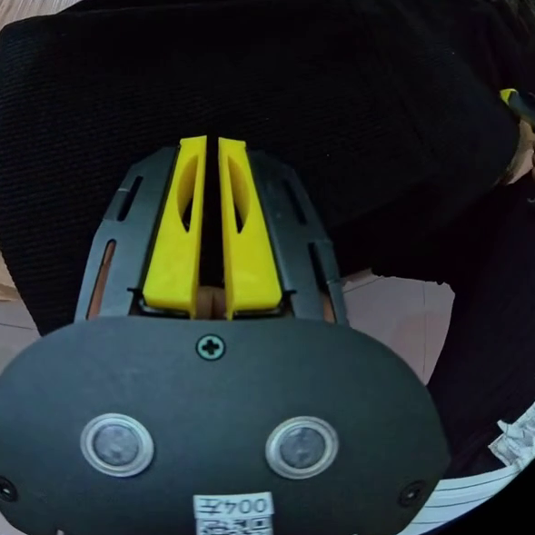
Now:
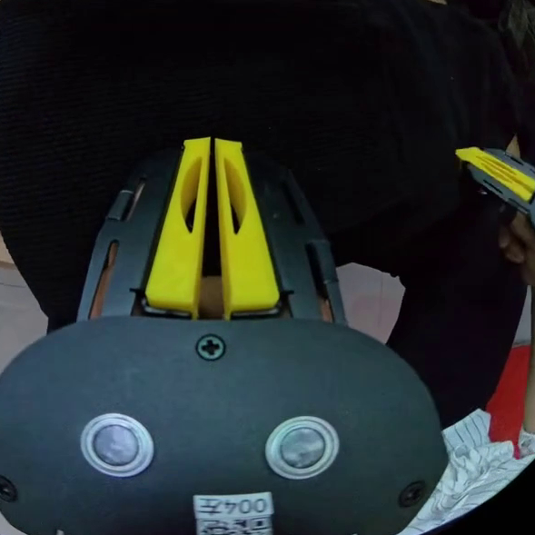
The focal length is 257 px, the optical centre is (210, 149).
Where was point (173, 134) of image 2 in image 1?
[170, 135]
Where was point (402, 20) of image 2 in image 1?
[391, 4]
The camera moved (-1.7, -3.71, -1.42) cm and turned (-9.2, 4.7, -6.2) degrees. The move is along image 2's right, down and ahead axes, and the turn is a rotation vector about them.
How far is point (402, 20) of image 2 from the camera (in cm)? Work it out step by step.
In image 1: (391, 4)
Lens distortion: too large to triangulate
Depth ≈ 28.0 cm
